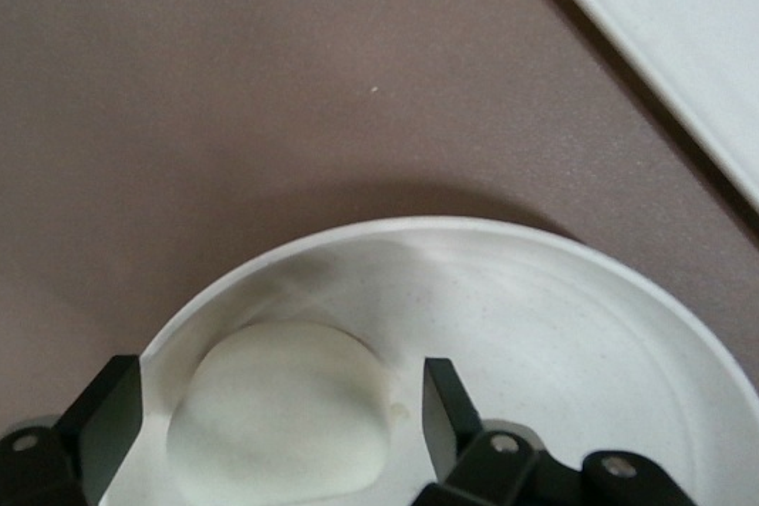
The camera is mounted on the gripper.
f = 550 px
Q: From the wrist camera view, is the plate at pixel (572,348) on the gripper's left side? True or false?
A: False.
